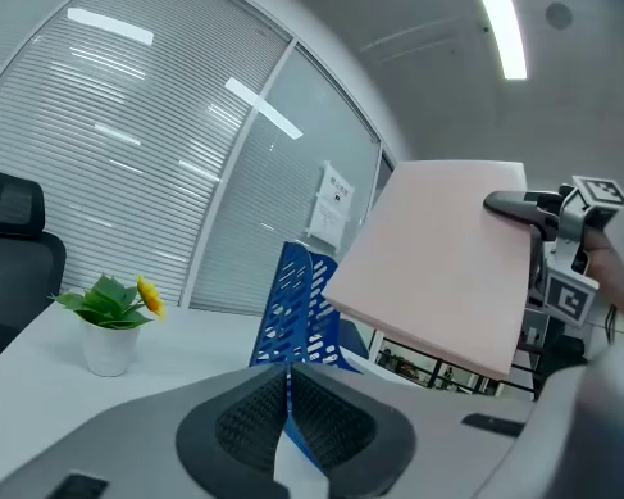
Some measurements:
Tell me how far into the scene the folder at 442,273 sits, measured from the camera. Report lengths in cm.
~19.9cm

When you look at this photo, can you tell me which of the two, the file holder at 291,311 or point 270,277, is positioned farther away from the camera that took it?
point 270,277

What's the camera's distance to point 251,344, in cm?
~52.2cm

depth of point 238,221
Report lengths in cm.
~79.6cm

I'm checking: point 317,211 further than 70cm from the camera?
yep

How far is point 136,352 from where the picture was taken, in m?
~0.256m

